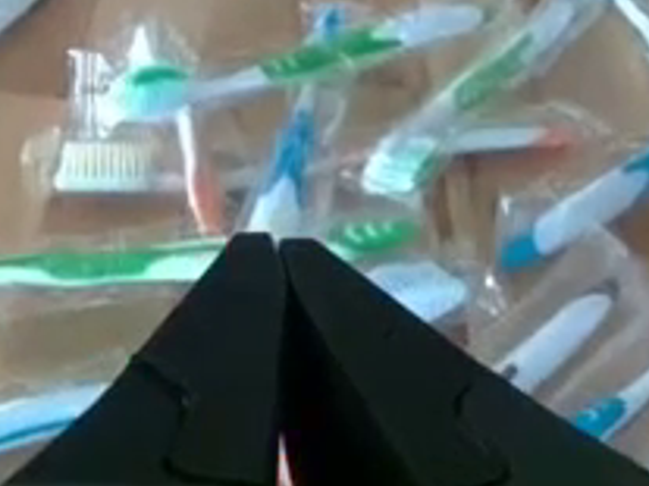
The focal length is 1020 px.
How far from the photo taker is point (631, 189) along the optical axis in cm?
36.2

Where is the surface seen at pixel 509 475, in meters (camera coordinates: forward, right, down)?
(0.064, 0.011, 0.014)

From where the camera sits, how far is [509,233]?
1.112ft

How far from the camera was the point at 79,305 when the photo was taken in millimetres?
287

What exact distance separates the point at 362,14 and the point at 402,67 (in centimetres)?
3.5

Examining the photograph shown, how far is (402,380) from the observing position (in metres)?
0.076

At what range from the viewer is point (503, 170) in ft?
1.194

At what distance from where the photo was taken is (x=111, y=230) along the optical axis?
1.021ft

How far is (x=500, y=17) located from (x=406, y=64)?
0.195 feet

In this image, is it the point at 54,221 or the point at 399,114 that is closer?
the point at 54,221

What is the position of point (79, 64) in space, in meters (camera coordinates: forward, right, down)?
(0.366, -0.091, -0.066)

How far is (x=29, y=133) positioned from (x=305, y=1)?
0.458ft

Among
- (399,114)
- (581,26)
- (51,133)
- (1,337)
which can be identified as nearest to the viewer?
(1,337)

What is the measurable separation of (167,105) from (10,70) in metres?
0.075

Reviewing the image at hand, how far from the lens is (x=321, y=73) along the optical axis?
0.363 m

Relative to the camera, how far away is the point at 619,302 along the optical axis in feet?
1.073

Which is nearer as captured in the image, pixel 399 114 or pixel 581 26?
pixel 399 114

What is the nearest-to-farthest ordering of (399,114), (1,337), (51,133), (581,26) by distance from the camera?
(1,337), (51,133), (399,114), (581,26)

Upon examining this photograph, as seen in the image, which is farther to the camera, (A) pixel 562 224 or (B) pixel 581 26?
(B) pixel 581 26

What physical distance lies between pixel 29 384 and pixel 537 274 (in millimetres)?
158

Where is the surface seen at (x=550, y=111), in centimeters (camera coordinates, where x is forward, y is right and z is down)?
(38.9, 8.2, -5.0)

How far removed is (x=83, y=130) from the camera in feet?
1.094

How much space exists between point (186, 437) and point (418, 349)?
0.023 m
